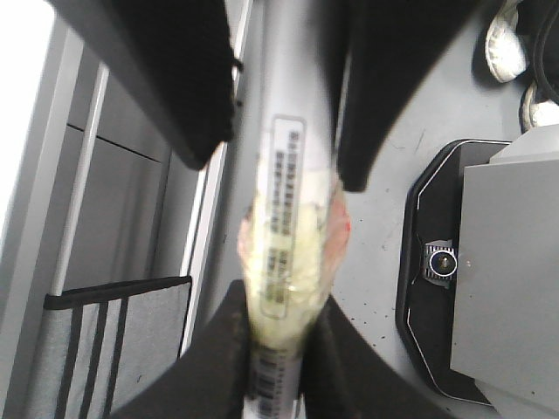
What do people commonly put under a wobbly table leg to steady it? A folded piece of paper
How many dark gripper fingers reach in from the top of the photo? Two dark gripper fingers reach in from the top.
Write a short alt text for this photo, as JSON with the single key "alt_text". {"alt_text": "Close-up of dark gripper fingers at a blurry, patterned object, with grey and white panels behind it"}
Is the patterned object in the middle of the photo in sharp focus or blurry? The patterned object in the middle is blurry.
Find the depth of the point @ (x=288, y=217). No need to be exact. 3 inches
